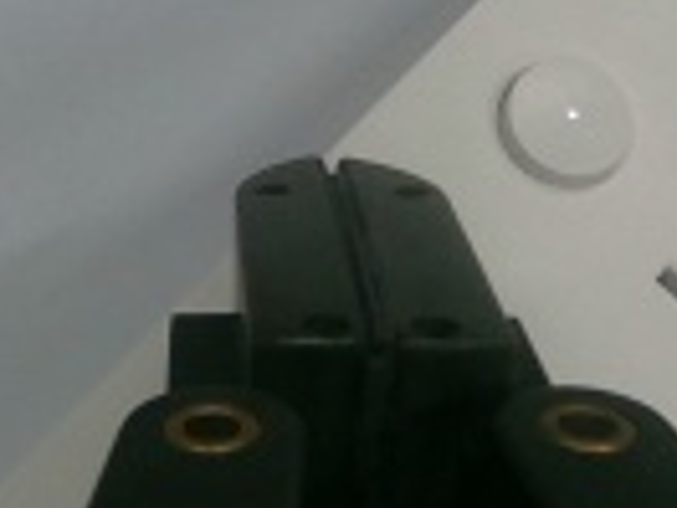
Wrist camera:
> I want to know how far point column 674, row 433 is from the round button at pixel column 566, row 125. In centimetres, please.
That's roughly 5.4 centimeters.
> how far is point column 361, row 79 from point column 7, row 207 in real life
In centimetres, please.
My estimate is 5.2 centimeters.
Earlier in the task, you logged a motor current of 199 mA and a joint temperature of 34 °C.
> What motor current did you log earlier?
You logged a motor current of 199 mA.
> Quick one: point column 674, row 433 or point column 664, row 89, which is farther out from the camera?
It's point column 664, row 89.
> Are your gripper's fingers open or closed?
Closed, or very nearly so
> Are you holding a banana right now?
No, there is no banana in view.
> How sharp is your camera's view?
Blurry and low resolution
